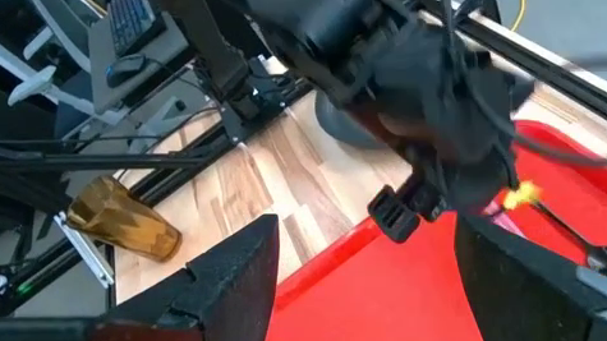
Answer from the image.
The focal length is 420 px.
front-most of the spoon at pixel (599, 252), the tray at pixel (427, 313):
The spoon
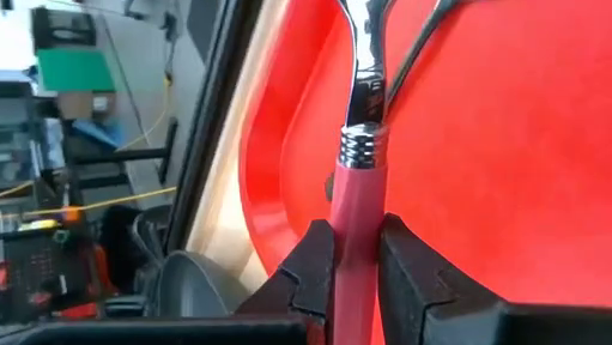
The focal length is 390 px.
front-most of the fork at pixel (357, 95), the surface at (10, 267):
The fork at pixel (357, 95)
